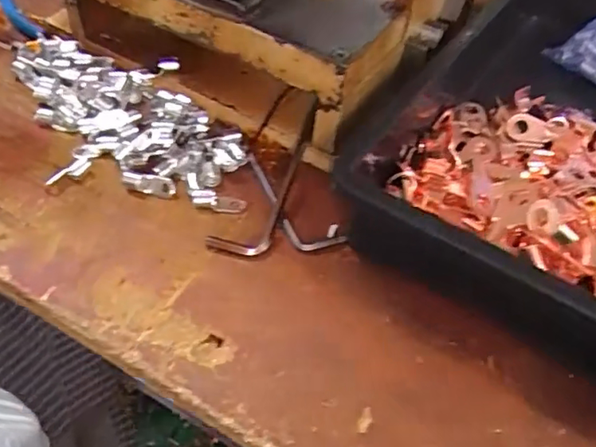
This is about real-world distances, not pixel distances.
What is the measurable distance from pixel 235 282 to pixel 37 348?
290 millimetres

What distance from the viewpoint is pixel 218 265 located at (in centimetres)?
32.3

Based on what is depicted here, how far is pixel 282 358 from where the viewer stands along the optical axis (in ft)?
0.941

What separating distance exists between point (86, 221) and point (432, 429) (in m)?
0.224

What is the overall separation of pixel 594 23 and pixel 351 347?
0.343 m

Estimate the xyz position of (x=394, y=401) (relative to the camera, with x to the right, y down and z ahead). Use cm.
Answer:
(4.6, 8.6, 27.9)

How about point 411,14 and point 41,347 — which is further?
point 41,347

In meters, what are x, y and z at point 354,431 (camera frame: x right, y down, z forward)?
(0.025, 0.096, 0.265)

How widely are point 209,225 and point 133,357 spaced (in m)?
0.094

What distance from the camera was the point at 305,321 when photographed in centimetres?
30.2

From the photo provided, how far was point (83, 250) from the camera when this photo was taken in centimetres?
32.1

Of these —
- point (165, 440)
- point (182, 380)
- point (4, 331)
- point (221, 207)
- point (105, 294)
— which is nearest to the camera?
point (182, 380)

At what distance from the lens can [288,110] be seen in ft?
1.355

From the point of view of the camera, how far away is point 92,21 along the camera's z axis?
42.6cm

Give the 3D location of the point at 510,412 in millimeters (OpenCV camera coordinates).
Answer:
(102, 91, 280)

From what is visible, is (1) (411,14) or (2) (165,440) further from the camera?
(2) (165,440)

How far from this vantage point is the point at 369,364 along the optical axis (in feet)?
0.947

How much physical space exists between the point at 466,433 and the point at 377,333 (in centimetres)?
6.2

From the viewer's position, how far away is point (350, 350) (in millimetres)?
293

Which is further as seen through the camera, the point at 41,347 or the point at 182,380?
the point at 41,347

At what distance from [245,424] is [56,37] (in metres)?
0.348

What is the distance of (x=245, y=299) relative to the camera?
1.015 ft

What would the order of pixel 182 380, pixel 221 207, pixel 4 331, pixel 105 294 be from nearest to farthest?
pixel 182 380 < pixel 105 294 < pixel 221 207 < pixel 4 331
